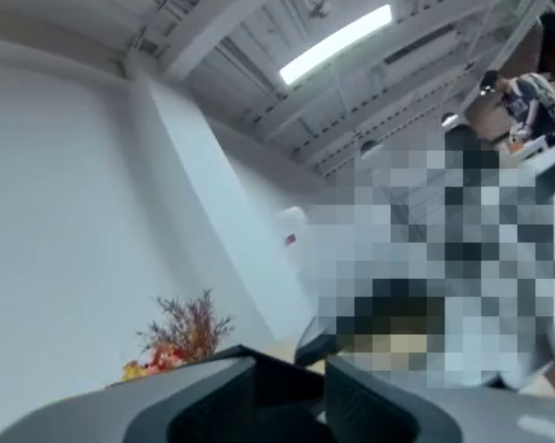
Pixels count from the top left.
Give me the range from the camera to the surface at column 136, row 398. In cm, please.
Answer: About 5.7 centimeters.
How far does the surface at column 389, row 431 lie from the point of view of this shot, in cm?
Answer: Its depth is about 5.2 centimeters.
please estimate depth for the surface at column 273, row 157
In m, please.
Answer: About 3.686 meters.
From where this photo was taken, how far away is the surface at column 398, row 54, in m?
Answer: It's 2.845 meters away.
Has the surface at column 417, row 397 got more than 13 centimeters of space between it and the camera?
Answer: no
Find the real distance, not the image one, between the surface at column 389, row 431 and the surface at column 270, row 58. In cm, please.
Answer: My estimate is 321.6 centimeters.
